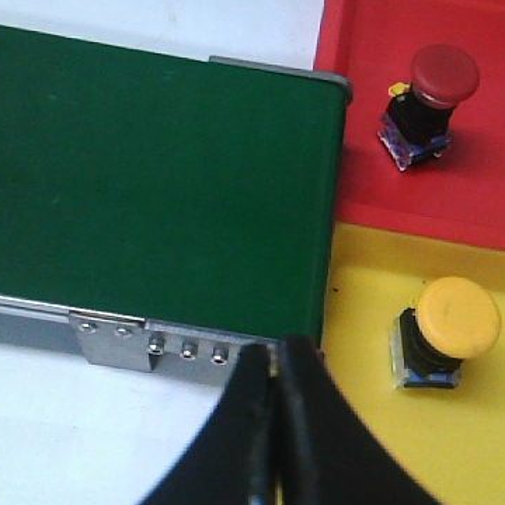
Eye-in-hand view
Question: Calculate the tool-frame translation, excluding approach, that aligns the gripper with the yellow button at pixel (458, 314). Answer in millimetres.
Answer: 80 to the right, 83 down

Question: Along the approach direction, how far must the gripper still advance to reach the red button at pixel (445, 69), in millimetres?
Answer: 277

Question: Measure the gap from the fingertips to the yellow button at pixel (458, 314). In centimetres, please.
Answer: 21.1

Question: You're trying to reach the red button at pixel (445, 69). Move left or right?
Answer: right

